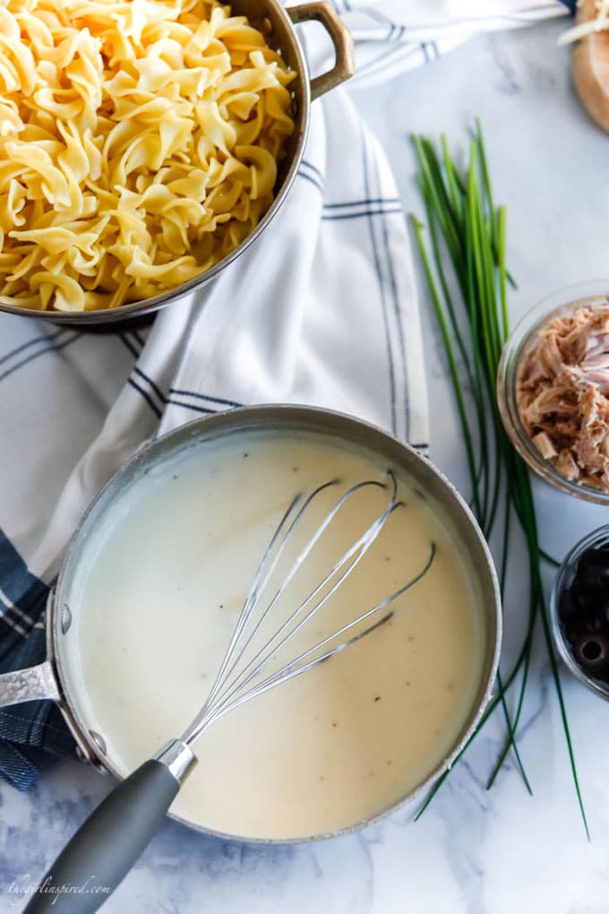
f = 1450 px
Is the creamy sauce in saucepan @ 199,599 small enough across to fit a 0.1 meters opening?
no
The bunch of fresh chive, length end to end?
0.362 meters
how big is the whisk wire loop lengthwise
0.151 meters
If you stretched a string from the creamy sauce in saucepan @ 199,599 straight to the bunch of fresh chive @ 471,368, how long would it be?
0.192 meters
